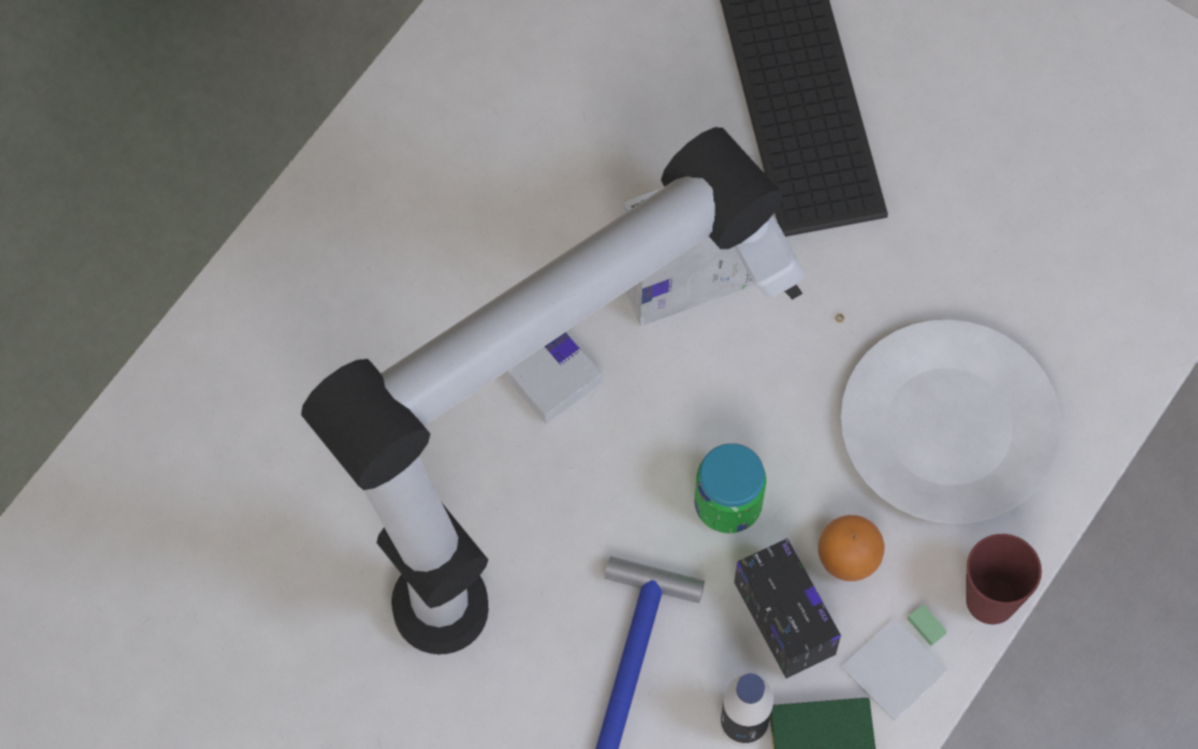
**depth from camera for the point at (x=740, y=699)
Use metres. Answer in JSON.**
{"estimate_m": 3.07}

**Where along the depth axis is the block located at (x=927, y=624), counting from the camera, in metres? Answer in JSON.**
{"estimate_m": 3.23}

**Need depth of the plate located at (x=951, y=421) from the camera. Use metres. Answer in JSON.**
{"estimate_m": 3.33}

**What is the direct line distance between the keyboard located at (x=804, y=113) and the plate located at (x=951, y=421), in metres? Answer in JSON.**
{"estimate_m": 0.42}

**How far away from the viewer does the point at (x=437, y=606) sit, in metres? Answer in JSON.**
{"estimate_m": 3.07}

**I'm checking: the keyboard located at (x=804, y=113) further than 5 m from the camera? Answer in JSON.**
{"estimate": false}

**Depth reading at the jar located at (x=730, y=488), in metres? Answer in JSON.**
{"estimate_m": 3.20}

